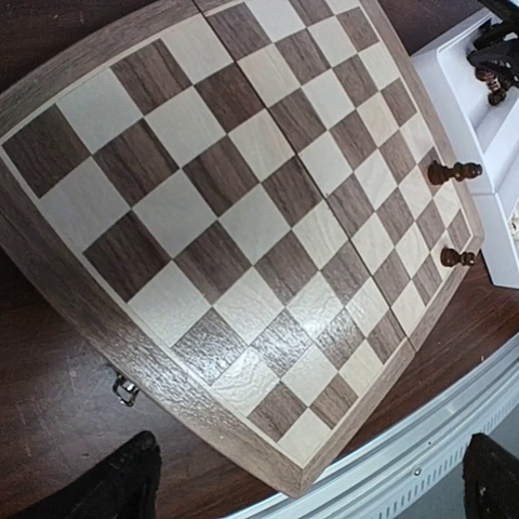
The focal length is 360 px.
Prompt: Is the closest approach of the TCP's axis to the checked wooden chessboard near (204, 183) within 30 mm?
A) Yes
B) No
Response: B

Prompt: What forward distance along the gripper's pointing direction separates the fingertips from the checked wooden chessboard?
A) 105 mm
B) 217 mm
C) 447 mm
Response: A

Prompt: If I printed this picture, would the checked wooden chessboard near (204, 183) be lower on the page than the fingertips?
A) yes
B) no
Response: B

